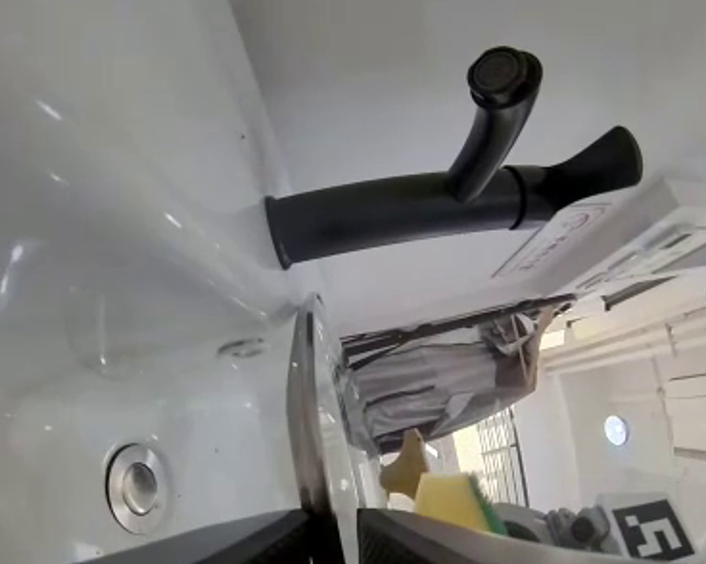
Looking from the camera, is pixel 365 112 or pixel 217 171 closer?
pixel 217 171

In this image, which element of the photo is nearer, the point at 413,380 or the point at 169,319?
the point at 169,319

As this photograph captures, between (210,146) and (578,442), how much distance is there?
605.5 centimetres

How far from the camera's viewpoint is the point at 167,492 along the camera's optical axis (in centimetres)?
13.6

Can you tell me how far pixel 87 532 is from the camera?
0.234ft

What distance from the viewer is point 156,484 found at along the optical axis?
130 millimetres

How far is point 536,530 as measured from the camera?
0.148 m

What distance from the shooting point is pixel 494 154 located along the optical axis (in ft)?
0.418

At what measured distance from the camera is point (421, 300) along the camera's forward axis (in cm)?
59.5

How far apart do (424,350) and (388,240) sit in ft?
2.358

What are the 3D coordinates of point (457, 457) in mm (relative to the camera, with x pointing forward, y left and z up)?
(4172, -1863, -2866)

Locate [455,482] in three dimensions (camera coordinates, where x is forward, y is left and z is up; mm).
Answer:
(131, -61, -107)

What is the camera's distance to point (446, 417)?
28.09 inches

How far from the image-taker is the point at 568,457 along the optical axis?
3.779m

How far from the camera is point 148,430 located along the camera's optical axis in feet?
0.470

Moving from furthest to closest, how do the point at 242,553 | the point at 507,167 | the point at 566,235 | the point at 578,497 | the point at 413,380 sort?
the point at 578,497 > the point at 413,380 > the point at 566,235 > the point at 507,167 > the point at 242,553

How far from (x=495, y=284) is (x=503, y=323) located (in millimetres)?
321

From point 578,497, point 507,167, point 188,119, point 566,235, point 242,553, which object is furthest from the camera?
point 578,497

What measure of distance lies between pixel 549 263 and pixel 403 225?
57.4 centimetres

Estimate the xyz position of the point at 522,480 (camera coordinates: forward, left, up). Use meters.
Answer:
(3.754, -2.986, -3.116)

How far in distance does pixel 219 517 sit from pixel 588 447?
234.98 inches

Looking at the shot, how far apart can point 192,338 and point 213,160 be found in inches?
2.80
